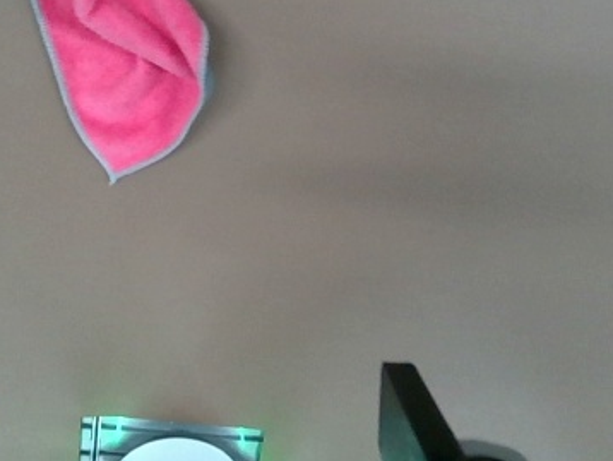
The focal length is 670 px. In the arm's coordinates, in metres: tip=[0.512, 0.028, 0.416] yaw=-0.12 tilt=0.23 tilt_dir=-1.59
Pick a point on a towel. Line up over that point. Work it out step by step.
Towel: pixel (125, 38)
Where the gripper would land: (204, 49)
Error right in the image ≈ -0.061 m
Error up in the image ≈ 0.010 m
Image right, in the arm's axes = (cos(yaw), sin(yaw)) = (cos(-0.12), sin(-0.12)) = (0.993, -0.120)
Image up, in the arm's axes = (-sin(yaw), cos(yaw)) = (0.120, 0.993)
Move = error right × image right + error up × image up = -0.061 × (0.993, -0.120) + 0.010 × (0.120, 0.993) = (-0.059, 0.017) m
Goal = tip + move = (0.512, 0.028) + (-0.059, 0.017) = (0.453, 0.045) m
Length of the move = √((-0.059)² + 0.017²) = 0.061 m
Lined up before moving (within 0.02 m)? 0.061 ≥ 0.02, so no
